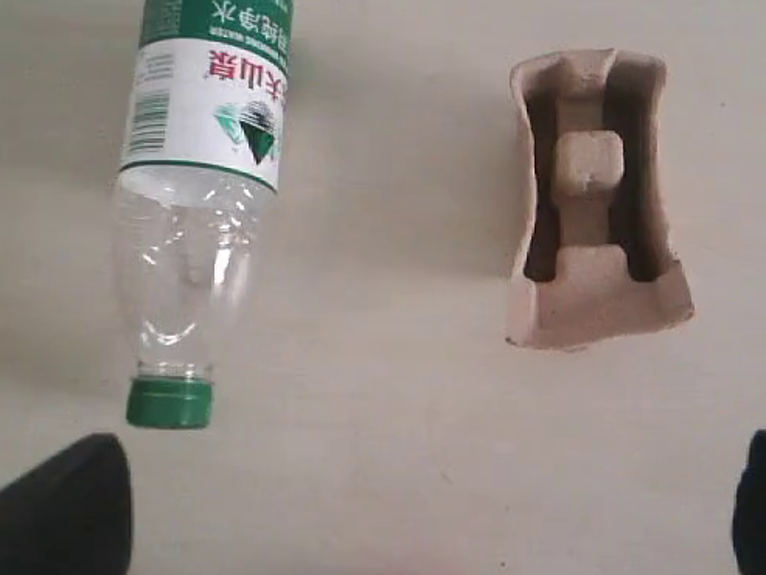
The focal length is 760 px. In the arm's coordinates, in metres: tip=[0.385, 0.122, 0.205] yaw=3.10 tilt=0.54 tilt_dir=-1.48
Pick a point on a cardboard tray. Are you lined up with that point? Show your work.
Cardboard tray: pixel (591, 205)
Spot straight below the gripper: (465, 445)
Offset right in the picture ≈ 0.050 m
Offset up in the picture ≈ 0.096 m
Picture right, in the arm's axes = (cos(yaw), sin(yaw)) = (cos(3.10), sin(3.10)) = (-0.999, 0.042)
Picture up, in the arm's axes = (-sin(yaw), cos(yaw)) = (-0.042, -0.999)
Move = offset right · picture right + offset up · picture up = 0.050 · (-0.999, 0.042) + 0.096 · (-0.042, -0.999) = (-0.054, -0.094) m
Target = tip + move = (0.385, 0.122) + (-0.054, -0.094) = (0.331, 0.028) m
Length of the move = √((-0.054)² + (-0.094)²) = 0.108 m
Lined up (within 0.02 m)? 0.108 ≥ 0.02, so no
